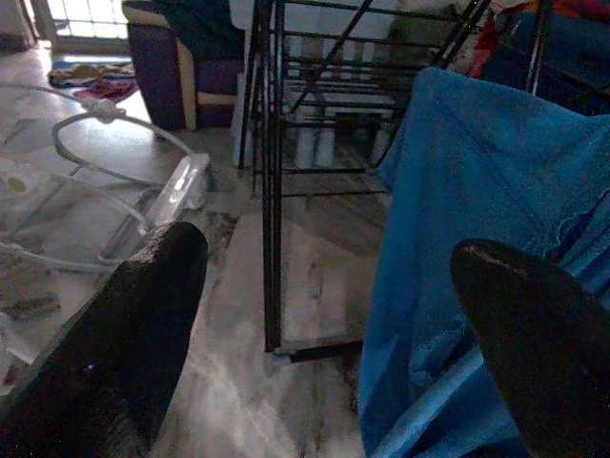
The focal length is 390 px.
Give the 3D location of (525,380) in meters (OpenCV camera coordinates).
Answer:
(0.041, 0.029, 0.072)

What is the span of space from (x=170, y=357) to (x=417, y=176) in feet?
1.210

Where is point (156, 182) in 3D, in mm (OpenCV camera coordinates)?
(-499, -150, 1276)

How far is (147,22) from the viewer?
4.085 ft

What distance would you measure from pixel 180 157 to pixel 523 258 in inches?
56.55

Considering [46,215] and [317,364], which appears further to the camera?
[46,215]

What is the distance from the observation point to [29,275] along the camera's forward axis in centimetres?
94.2

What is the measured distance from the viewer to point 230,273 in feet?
3.398

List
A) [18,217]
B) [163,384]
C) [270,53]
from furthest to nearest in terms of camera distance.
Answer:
[18,217] → [270,53] → [163,384]

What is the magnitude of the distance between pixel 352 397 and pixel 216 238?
577mm

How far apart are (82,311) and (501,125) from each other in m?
0.312

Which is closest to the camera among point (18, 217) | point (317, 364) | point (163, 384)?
point (163, 384)

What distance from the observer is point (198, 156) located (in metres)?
1.107

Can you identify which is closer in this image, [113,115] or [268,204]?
[268,204]

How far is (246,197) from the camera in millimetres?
1284

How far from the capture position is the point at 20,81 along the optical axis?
163.6 cm

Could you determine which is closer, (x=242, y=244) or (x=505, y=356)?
(x=505, y=356)

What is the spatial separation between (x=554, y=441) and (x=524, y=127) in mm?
266

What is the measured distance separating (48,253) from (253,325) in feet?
1.884

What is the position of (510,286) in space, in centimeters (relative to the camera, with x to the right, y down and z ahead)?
(4.1, 1.2, 7.7)

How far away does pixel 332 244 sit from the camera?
1.163 m

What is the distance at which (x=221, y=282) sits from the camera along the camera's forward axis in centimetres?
101.0

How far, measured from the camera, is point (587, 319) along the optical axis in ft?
0.209
